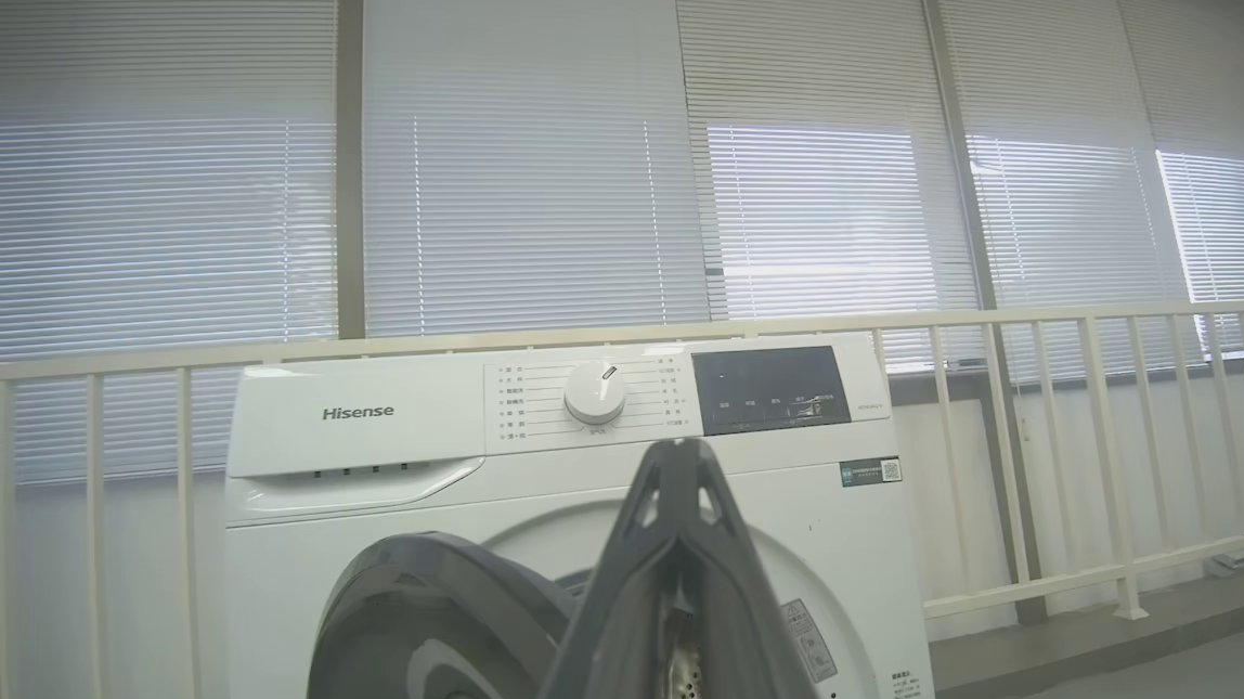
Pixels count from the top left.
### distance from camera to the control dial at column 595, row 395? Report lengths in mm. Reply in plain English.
The control dial at column 595, row 395 sits 469mm from the camera.

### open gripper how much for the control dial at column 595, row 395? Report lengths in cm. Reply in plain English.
The estimated width of the control dial at column 595, row 395 is 5.3cm.

